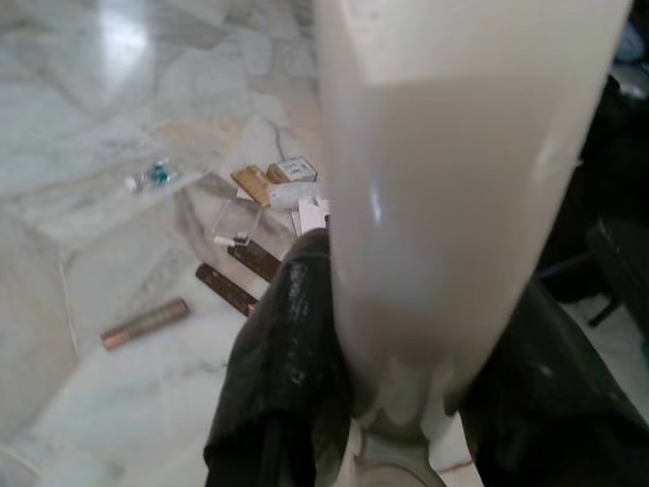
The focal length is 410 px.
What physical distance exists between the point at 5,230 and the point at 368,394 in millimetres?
1027

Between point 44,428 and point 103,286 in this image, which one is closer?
point 44,428

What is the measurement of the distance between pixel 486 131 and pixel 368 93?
0.059 feet

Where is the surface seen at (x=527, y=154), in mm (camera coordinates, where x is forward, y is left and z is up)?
(61, -30, 13)

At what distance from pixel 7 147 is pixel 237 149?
1.813 feet

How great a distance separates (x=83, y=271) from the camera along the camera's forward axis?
2.760ft

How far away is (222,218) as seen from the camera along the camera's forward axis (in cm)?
103.3

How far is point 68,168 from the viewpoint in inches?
38.49

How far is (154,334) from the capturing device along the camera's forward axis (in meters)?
0.80

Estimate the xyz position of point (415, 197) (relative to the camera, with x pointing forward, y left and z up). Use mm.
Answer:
(64, -14, 7)

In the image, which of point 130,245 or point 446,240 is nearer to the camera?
point 446,240

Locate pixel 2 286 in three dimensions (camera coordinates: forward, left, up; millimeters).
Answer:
(779, 616, -86)

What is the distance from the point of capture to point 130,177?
40.25 inches

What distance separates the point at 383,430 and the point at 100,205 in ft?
3.38

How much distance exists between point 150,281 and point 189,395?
0.846ft

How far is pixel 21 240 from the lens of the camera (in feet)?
2.76

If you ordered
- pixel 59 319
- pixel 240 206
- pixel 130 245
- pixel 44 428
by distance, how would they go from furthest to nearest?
pixel 240 206, pixel 130 245, pixel 59 319, pixel 44 428

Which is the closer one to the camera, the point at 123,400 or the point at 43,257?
the point at 123,400

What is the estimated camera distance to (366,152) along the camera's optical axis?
6.4 cm

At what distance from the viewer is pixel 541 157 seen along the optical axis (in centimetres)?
6.2

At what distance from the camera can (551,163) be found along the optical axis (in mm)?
62

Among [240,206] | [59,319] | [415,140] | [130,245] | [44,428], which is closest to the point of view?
[415,140]

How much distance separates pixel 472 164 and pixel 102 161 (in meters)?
1.14
